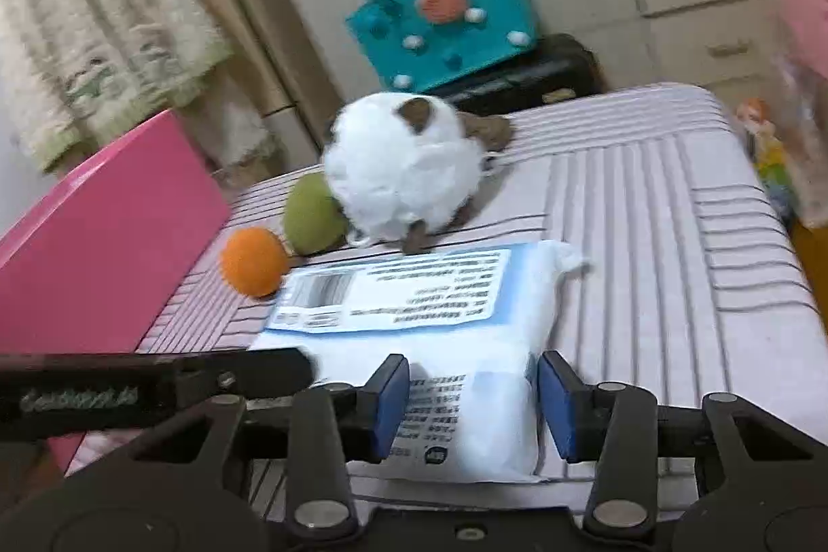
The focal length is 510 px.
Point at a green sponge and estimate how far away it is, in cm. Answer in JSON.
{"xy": [316, 222], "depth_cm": 27.1}
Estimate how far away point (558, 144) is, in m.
0.293
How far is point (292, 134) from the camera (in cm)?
133.1
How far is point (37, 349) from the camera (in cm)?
21.6
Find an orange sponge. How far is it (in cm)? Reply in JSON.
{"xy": [252, 256], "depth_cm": 25.9}
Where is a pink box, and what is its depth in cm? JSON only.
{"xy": [82, 274], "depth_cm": 25.9}
